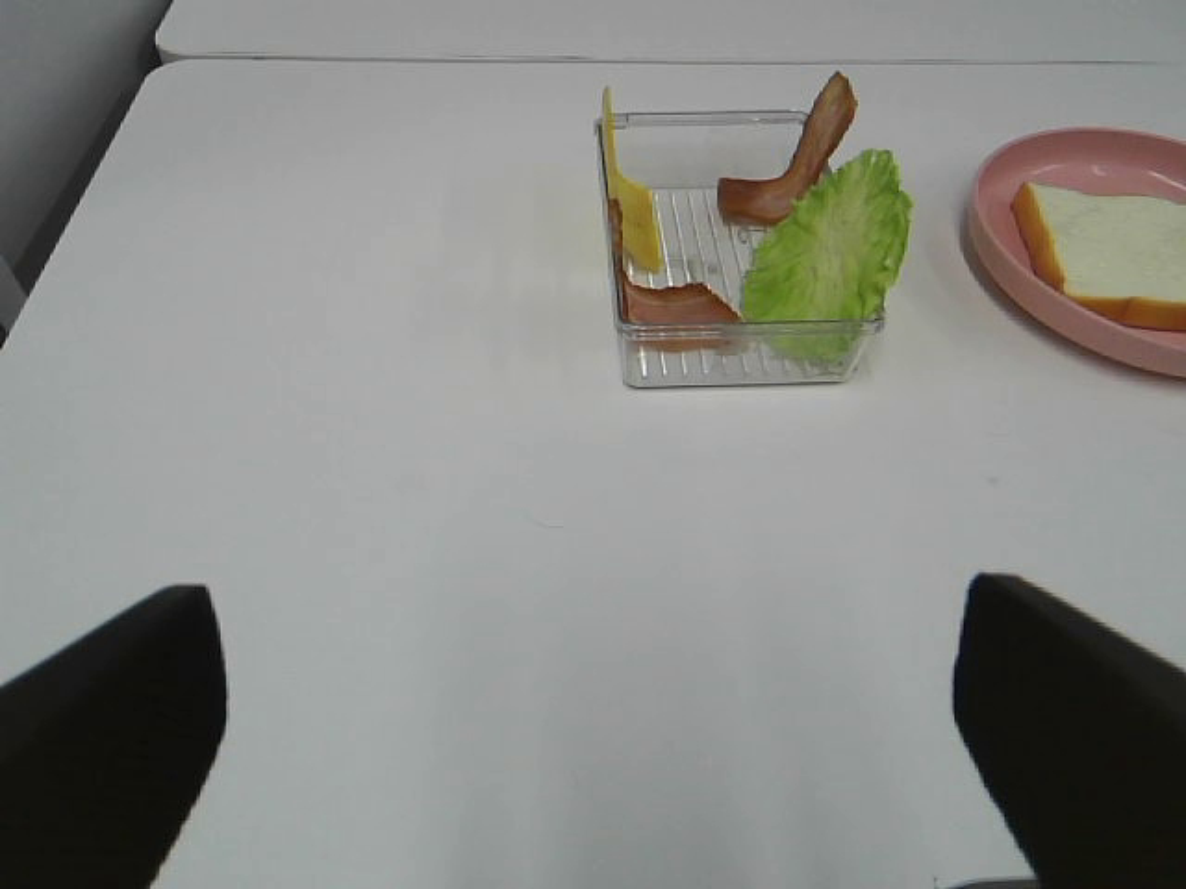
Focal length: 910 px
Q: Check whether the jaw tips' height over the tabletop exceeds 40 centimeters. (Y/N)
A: N
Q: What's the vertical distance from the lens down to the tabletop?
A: ~35.5 centimeters
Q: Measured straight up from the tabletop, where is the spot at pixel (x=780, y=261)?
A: ~1.6 centimeters
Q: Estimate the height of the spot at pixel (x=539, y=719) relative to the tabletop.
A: ~0.0 centimeters
